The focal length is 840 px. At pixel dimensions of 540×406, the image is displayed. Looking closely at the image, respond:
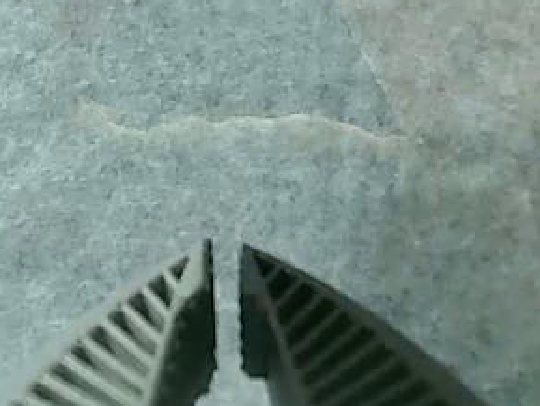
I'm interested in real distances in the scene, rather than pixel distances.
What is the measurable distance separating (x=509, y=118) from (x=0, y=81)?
116 mm

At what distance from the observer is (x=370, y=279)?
0.17 meters

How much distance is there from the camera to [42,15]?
0.648 ft

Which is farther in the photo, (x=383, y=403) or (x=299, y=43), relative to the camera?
(x=299, y=43)

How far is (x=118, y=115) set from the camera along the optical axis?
0.616ft

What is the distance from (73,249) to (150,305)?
72 mm

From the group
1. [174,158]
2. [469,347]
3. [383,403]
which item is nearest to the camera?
[383,403]

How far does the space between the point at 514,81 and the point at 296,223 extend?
52 millimetres

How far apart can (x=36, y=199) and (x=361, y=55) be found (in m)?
0.08

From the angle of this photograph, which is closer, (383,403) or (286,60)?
(383,403)

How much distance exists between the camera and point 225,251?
0.576ft

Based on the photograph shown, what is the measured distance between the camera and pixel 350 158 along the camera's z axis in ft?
0.56

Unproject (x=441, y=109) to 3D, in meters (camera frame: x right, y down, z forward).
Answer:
(0.034, -0.019, 0.167)

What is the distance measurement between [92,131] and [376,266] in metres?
0.07

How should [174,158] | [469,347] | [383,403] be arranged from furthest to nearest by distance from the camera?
[174,158] > [469,347] > [383,403]

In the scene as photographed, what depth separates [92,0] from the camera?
7.65 inches

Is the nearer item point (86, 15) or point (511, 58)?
point (511, 58)

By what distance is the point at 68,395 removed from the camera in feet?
0.33

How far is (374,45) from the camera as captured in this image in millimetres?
173

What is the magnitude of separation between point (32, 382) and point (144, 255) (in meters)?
0.08

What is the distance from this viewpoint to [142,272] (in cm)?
18.0

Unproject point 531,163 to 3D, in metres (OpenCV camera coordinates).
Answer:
(0.050, -0.008, 0.161)

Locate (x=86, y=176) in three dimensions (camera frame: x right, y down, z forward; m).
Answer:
(-0.041, -0.006, 0.187)
